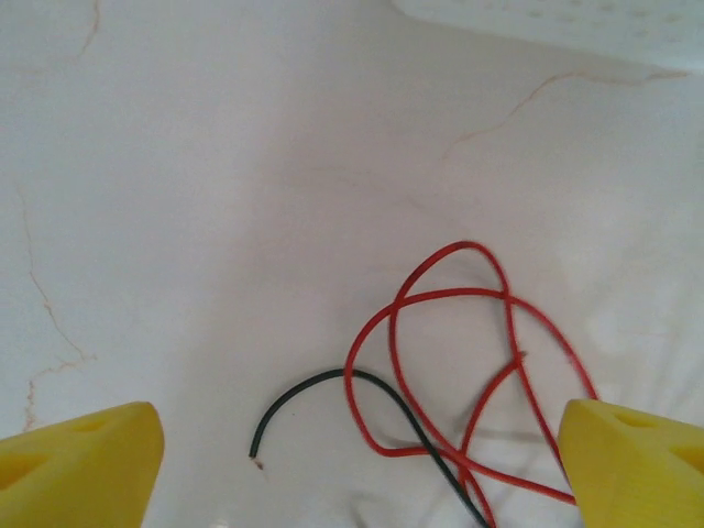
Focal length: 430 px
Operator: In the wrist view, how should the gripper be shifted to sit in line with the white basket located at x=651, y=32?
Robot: Right 13.2 centimetres, up 8.2 centimetres.
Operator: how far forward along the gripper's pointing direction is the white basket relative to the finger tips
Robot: Around 15.0 centimetres.
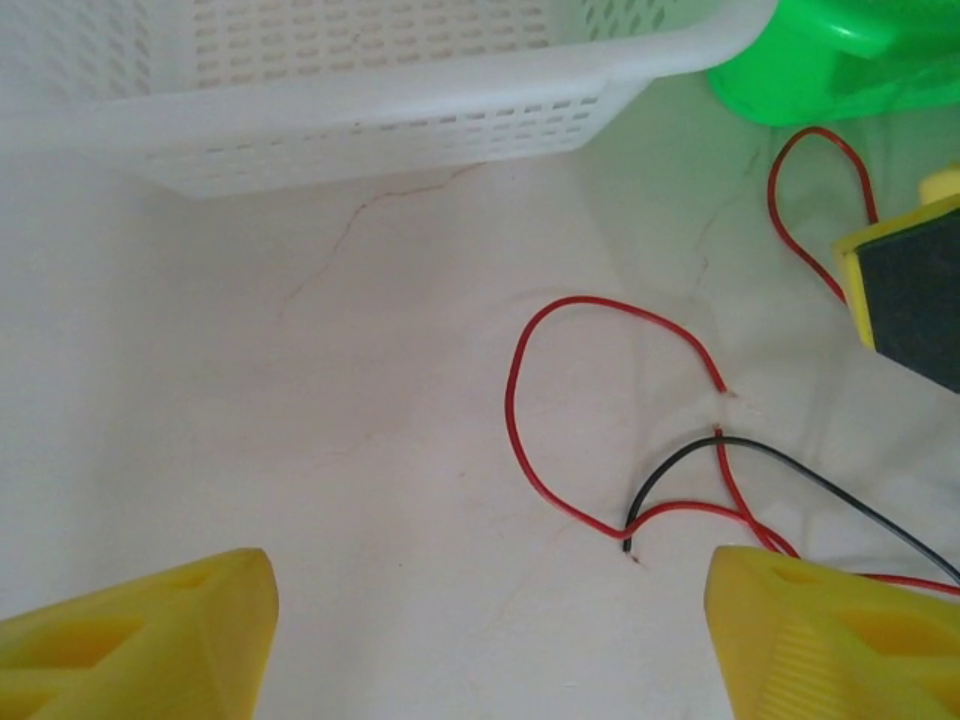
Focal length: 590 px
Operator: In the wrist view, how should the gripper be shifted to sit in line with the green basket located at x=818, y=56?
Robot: Right 11.8 centimetres, up 7.9 centimetres.
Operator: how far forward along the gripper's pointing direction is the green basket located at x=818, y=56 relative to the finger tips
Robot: Around 16.8 centimetres.
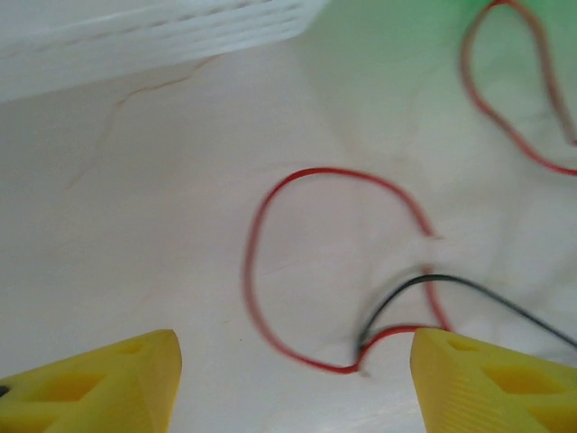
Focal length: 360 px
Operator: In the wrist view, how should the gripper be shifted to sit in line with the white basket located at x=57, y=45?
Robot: Left 12.3 centimetres, up 7.3 centimetres.
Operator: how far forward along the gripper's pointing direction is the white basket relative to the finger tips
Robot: Around 13.3 centimetres.
